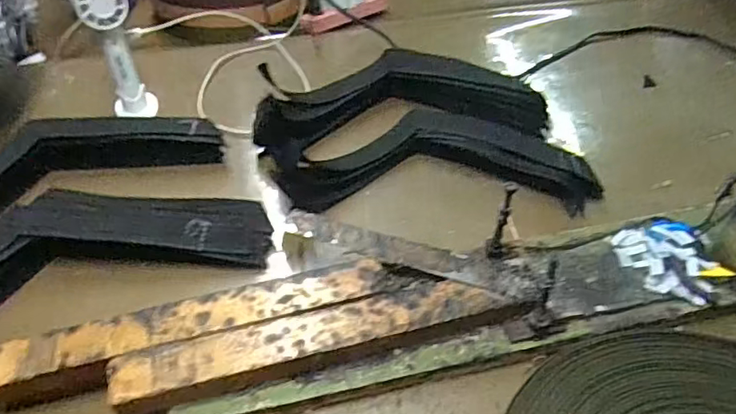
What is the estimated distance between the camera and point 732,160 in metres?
0.618

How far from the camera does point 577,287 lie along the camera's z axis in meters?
0.474

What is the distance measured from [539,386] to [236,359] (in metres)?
0.215

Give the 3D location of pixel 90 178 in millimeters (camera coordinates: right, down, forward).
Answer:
(-278, -29, 568)

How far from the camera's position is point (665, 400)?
38.4 centimetres

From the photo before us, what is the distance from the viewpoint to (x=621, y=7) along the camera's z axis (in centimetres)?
122.4

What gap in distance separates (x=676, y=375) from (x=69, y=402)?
448 millimetres

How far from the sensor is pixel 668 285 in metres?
0.462

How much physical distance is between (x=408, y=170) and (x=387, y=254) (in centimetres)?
15.7

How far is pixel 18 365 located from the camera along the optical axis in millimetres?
400

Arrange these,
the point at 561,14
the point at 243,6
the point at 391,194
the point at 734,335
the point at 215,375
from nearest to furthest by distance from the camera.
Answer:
the point at 215,375, the point at 734,335, the point at 391,194, the point at 243,6, the point at 561,14

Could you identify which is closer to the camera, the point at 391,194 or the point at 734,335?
the point at 734,335

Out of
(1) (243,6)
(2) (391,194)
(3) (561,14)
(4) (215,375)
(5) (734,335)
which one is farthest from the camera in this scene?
(3) (561,14)

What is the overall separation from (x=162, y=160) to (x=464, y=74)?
364mm

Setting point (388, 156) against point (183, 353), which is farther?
point (388, 156)

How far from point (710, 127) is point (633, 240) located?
0.918ft

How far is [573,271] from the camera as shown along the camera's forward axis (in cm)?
48.6

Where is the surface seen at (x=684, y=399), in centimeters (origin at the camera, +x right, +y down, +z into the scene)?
(21.9, 13.3, 38.3)

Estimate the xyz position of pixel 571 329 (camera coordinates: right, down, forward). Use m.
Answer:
(0.161, 0.097, 0.442)

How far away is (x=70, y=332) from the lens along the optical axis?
0.417 metres

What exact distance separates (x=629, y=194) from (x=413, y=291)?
28.6 cm

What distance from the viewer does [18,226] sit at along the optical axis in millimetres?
502

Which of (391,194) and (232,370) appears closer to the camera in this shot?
(232,370)
